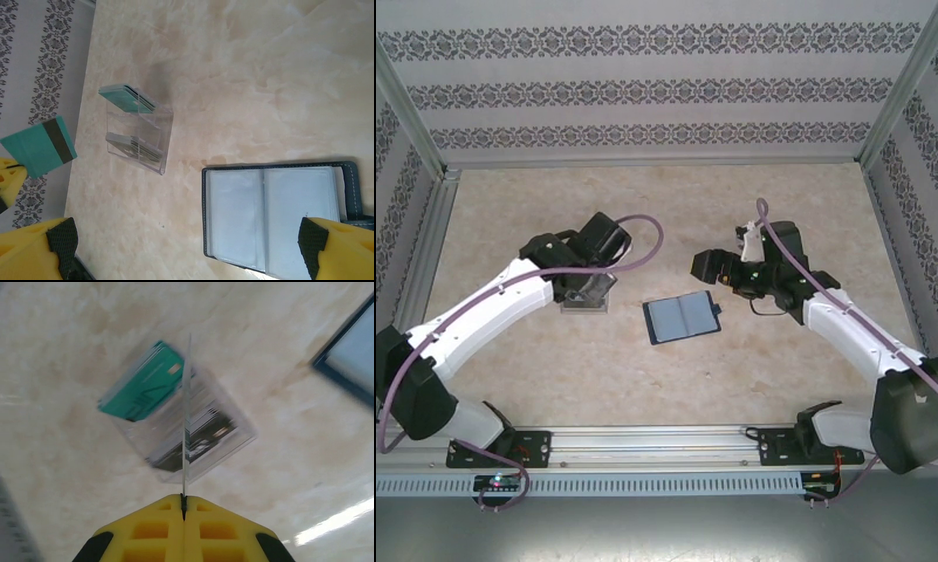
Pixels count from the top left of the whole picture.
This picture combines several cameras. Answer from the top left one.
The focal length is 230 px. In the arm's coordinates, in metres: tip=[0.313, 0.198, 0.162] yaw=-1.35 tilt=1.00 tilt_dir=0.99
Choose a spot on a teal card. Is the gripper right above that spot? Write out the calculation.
Teal card: at (39, 145)
Where the gripper would land: (312, 208)
Error right in the image: about -0.201 m
Error up in the image: about 0.060 m
Image right, in the arm's axes = (cos(yaw), sin(yaw)) = (cos(-1.35), sin(-1.35)) = (0.219, -0.976)
Image up, in the arm's axes = (-sin(yaw), cos(yaw)) = (0.976, 0.219)
Move = error right * image right + error up * image up = -0.201 * (0.219, -0.976) + 0.060 * (0.976, 0.219) = (0.015, 0.209) m
Target = tip + move = (0.313, 0.198) + (0.015, 0.209) = (0.328, 0.407) m
Length of the move = sqrt(0.015^2 + 0.209^2) = 0.210 m
Lined up (within 0.02 m)? 0.210 >= 0.02, so no
